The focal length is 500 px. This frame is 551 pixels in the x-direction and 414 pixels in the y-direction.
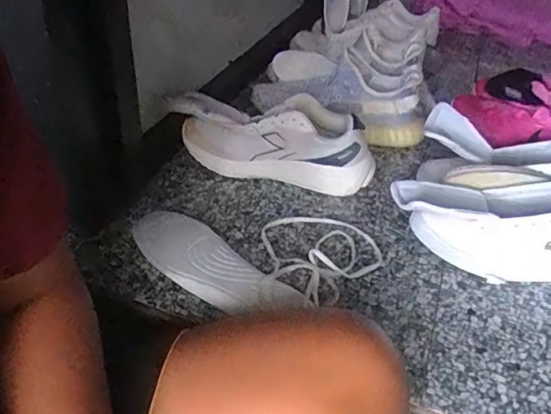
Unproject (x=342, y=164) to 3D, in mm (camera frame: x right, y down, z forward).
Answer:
(95, -60, 714)

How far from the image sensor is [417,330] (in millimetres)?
555

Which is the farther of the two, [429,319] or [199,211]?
[199,211]

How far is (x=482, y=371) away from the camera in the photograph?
517 millimetres

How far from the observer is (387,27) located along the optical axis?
106.2 centimetres

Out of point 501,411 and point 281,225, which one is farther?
point 281,225

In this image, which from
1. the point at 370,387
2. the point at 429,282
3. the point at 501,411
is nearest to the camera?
the point at 370,387

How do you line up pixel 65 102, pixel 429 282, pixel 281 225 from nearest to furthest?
pixel 65 102, pixel 429 282, pixel 281 225

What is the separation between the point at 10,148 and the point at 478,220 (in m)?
0.52

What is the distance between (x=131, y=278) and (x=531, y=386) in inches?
17.40

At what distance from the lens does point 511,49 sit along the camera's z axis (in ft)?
4.29

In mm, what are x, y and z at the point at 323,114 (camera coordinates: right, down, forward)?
(72, -139, 758)

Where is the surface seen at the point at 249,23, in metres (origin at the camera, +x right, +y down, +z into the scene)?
(-0.067, -0.464, 1.279)

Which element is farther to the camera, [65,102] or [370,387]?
[65,102]

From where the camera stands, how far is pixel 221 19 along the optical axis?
51.39 inches

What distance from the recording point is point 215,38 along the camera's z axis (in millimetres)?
1300

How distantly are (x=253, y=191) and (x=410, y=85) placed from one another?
318 millimetres

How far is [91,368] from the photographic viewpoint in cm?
38.8

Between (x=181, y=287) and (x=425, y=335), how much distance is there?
0.901 ft

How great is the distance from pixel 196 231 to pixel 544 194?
0.45 m

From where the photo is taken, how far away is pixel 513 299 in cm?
59.8

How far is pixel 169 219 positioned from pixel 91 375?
29.6 centimetres

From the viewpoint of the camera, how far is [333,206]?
722mm
